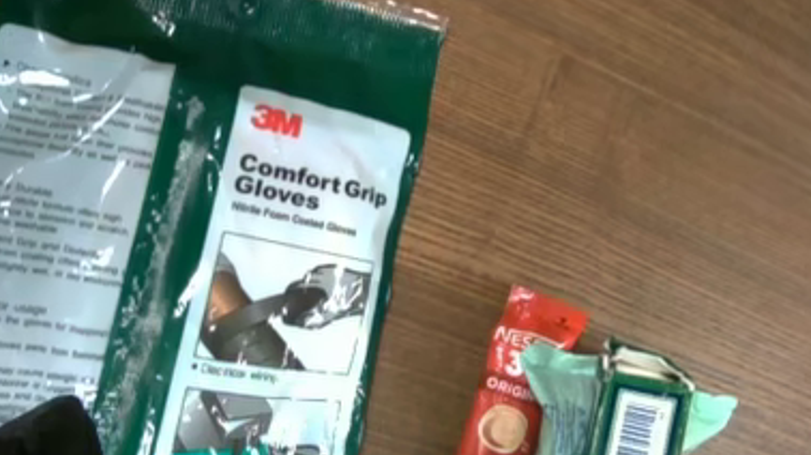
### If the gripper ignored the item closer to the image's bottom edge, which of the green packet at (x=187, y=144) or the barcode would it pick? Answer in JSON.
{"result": "the green packet"}

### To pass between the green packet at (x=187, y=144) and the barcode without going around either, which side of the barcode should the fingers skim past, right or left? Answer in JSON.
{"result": "left"}

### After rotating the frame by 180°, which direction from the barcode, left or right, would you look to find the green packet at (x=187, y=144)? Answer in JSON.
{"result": "right"}

